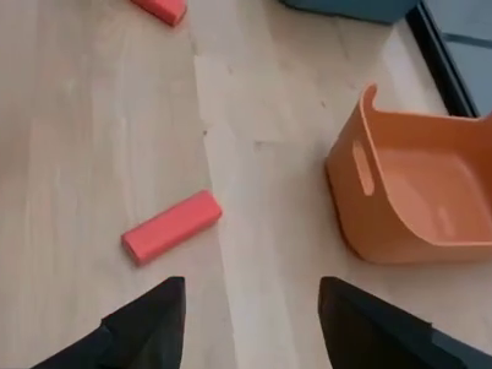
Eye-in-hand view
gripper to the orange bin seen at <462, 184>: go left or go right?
right
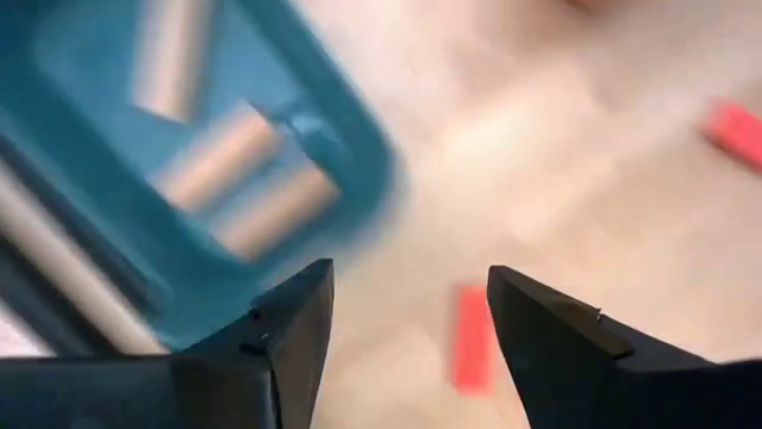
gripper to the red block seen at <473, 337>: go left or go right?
right
